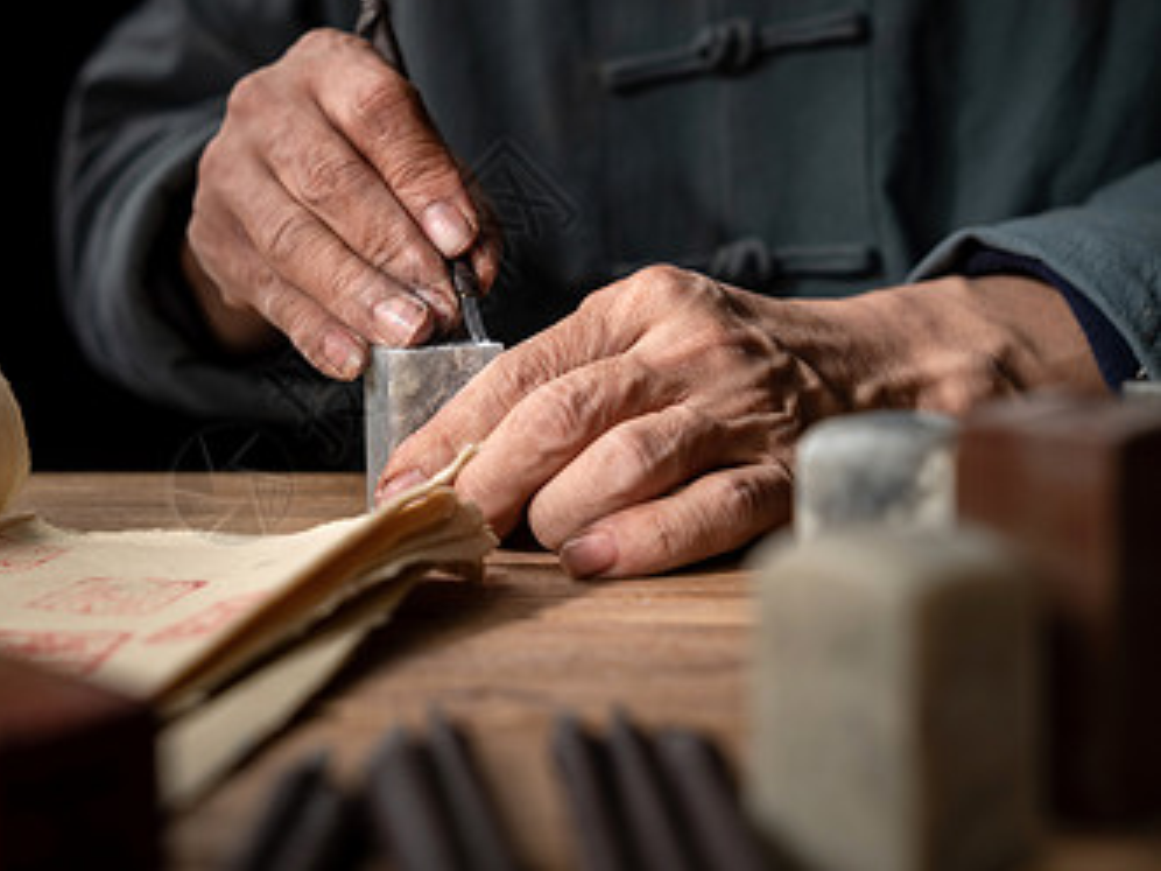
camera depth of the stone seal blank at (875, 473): 57 cm.
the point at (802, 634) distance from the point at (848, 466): 7 cm.
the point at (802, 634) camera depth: 51 cm.
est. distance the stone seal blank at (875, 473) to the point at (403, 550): 17 cm.
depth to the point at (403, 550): 68 cm.
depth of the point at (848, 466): 57 cm.
